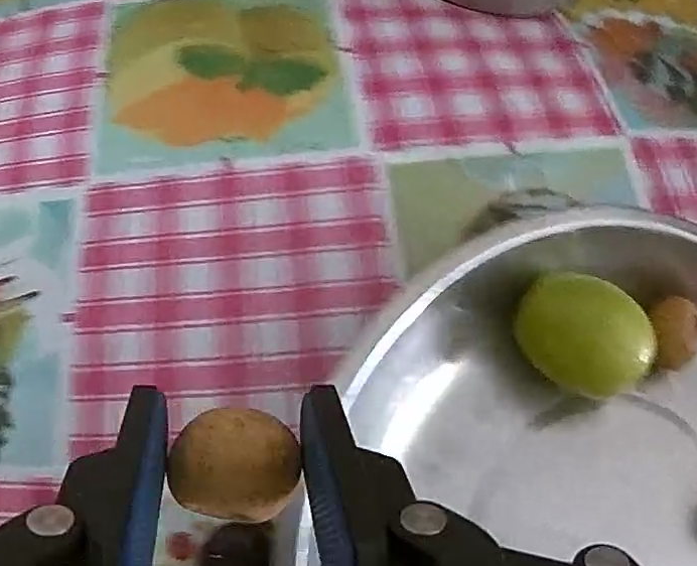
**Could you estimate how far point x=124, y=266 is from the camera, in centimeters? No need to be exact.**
It's 22 centimeters away.

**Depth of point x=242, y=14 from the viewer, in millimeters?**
Maybe 282 millimeters.

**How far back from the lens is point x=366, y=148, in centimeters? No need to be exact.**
Estimated at 25 centimeters.

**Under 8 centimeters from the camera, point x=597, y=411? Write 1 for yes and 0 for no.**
0

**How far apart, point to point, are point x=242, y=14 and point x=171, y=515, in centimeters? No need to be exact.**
Just about 23 centimeters.

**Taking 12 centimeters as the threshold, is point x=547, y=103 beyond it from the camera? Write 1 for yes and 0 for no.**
1

